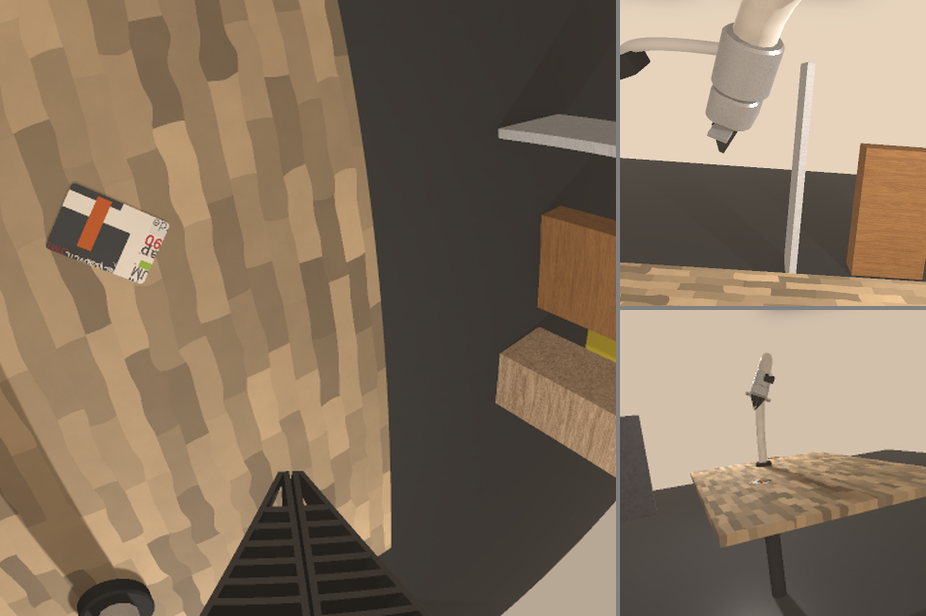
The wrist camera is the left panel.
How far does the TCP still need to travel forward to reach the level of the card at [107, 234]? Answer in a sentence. The forward offset of the card at [107, 234] from the gripper's fingertips along the gripper's pointing direction is 26.5 cm.
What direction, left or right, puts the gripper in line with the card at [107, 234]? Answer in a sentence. For alignment with the card at [107, 234], the direction of travel is left.
